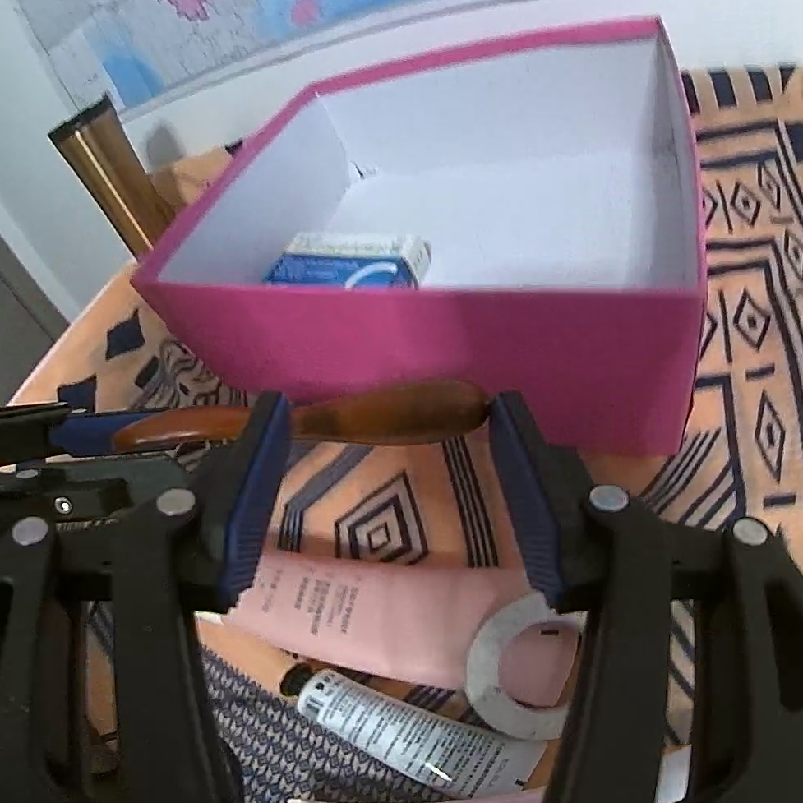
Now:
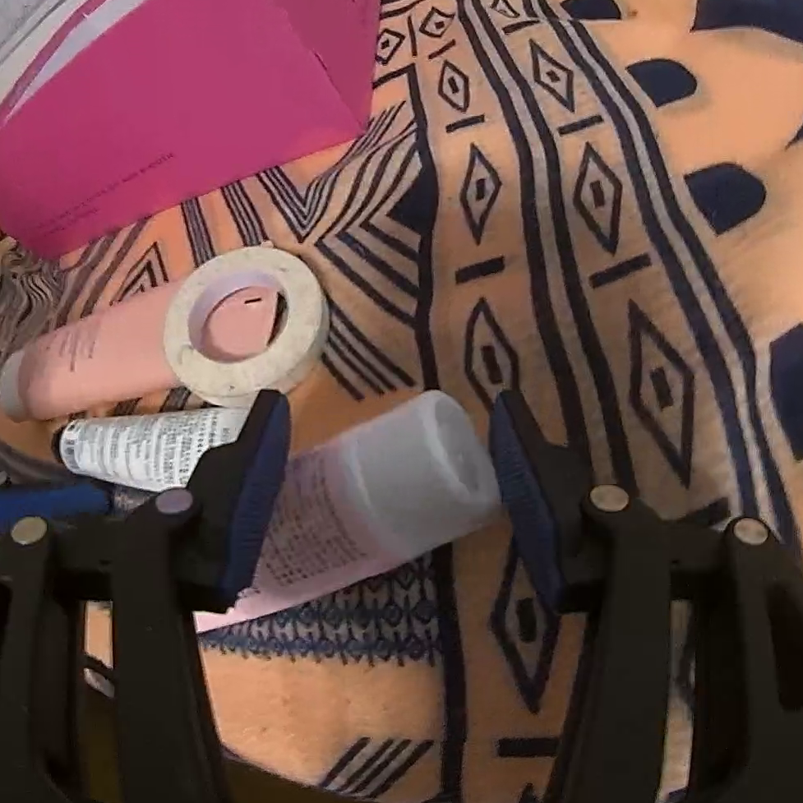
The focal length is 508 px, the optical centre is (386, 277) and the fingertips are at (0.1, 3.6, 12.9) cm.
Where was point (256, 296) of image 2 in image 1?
[554, 628]
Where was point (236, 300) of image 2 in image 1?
[534, 630]
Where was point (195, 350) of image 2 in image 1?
[501, 692]
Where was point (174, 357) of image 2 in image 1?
[477, 694]
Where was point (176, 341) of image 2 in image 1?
[482, 679]
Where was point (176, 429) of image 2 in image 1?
[456, 745]
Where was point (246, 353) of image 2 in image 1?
[544, 704]
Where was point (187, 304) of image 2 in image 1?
[498, 640]
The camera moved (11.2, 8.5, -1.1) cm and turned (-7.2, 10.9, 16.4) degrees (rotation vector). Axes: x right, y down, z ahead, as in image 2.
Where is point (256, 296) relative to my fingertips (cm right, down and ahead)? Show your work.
Same point in image 1: (554, 628)
Lens distortion: too large to triangulate
Estimated depth ≈ 18.1 cm
Right of the camera = (x − centre x) × depth / focal length = (256 − 386) × 18.1 / 508 = -4.6 cm
Down from the camera = (y − centre y) × depth / focal length = (296 − 277) × 18.1 / 508 = 0.7 cm
Offset = (right, down, depth) − fingertips = (-4.6, 0.7, 18.1) − (0.1, 3.6, 12.9) = (-4.7, -2.9, 5.2) cm
Between the fingers? no
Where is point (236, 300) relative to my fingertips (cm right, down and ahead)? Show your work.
Same point in image 1: (534, 630)
Lens distortion: too large to triangulate
Estimated depth ≈ 18.4 cm
Right of the camera ≈ -5.6 cm
Down from the camera ≈ 0.8 cm
Offset = (right, down, depth) − fingertips = (-5.6, 0.8, 18.4) − (0.1, 3.6, 12.9) = (-5.7, -2.8, 5.5) cm
Between the fingers? no
